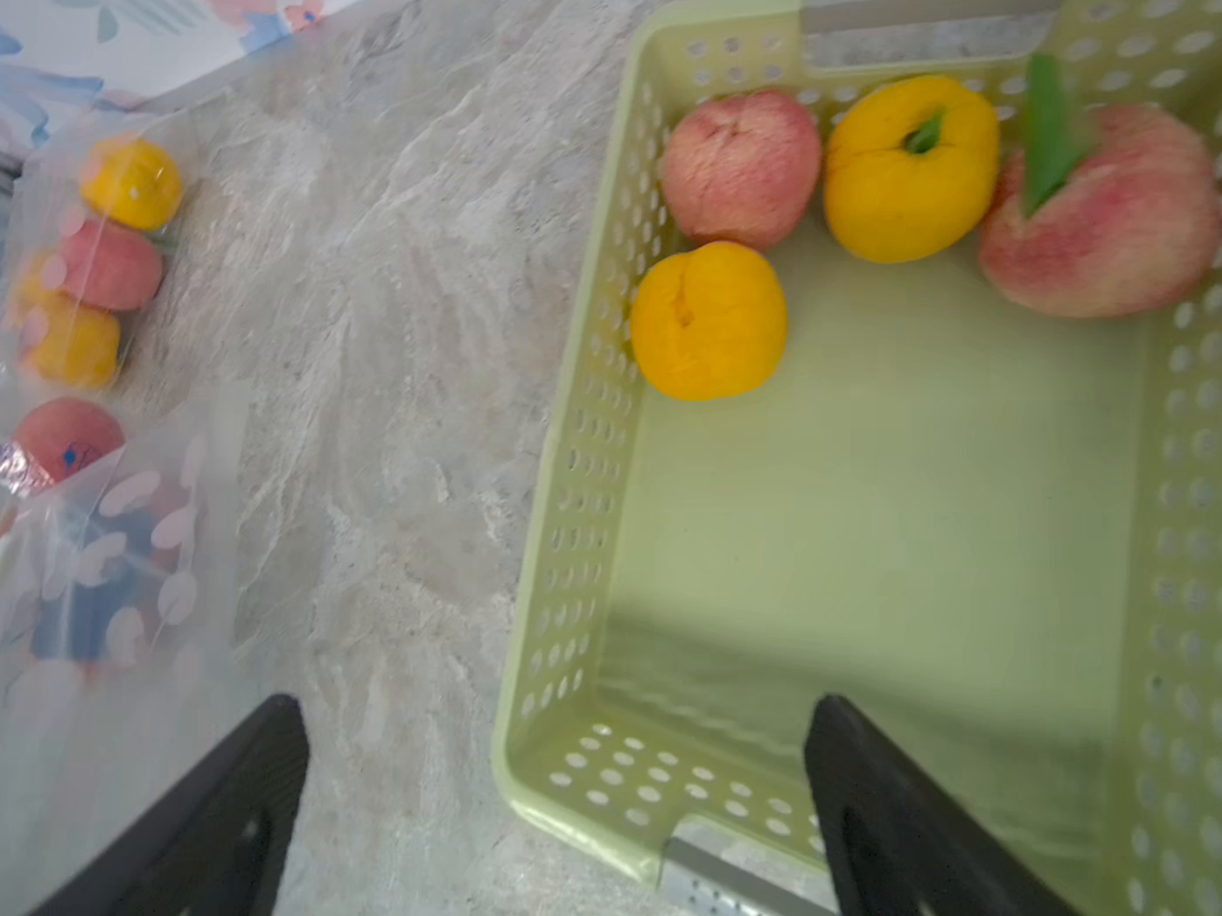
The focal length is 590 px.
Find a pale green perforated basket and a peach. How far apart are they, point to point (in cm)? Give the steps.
Pale green perforated basket: at (1015, 527), depth ≈ 23.9 cm
Peach: at (741, 158), depth ≈ 25.2 cm
Offset in the image plane ≈ 18.0 cm
Depth offset = 25.2 − 23.9 = 1.3 cm
Distance = √(offset in the image plane² + depth offset²) = √(18.0² + 1.3²) = 18.0 cm
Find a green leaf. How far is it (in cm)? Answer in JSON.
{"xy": [1056, 136], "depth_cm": 20.6}
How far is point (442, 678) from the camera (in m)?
0.321
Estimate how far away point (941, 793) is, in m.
0.070
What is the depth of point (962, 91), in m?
0.227
